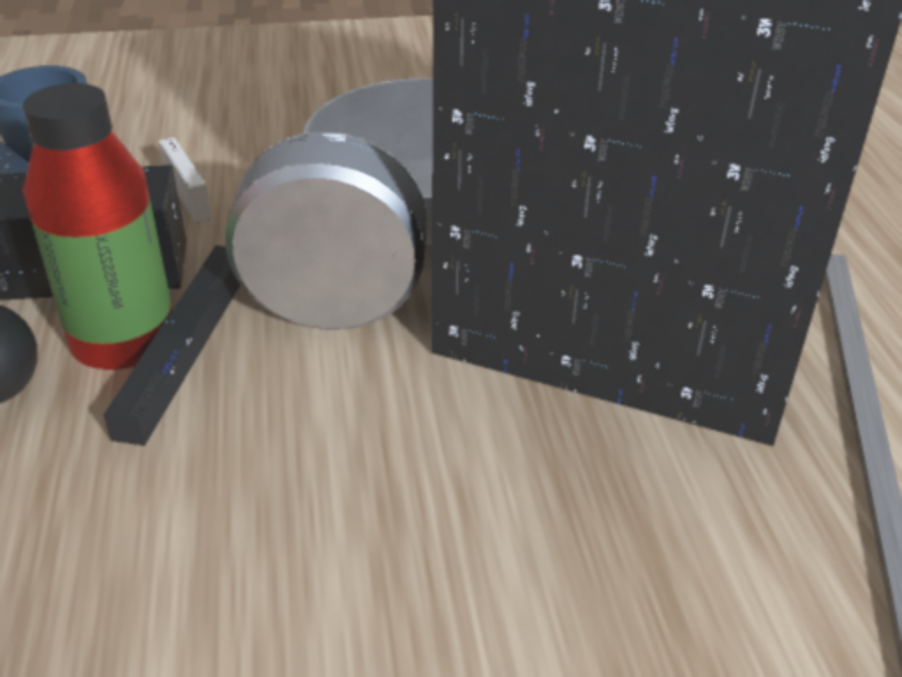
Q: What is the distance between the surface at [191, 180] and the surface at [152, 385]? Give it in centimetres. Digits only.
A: 14.8
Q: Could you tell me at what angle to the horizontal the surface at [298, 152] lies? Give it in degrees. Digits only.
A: 13
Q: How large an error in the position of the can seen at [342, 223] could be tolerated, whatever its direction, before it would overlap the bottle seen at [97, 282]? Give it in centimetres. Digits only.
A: 2.8
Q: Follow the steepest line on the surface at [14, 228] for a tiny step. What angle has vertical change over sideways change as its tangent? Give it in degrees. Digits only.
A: 89
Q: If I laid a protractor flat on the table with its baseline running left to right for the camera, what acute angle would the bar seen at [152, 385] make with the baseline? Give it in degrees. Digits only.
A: 79
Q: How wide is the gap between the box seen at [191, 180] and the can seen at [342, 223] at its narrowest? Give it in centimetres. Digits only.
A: 6.8
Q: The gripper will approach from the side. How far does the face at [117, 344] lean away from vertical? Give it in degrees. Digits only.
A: 1
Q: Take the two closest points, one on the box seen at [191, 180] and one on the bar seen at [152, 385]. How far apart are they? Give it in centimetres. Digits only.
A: 4.4
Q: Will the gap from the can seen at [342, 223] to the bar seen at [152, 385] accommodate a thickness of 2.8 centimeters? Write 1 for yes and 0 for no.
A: 0
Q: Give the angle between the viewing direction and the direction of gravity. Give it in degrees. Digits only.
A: 51
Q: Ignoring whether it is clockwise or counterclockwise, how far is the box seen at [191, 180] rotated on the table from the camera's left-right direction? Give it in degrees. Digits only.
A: 62
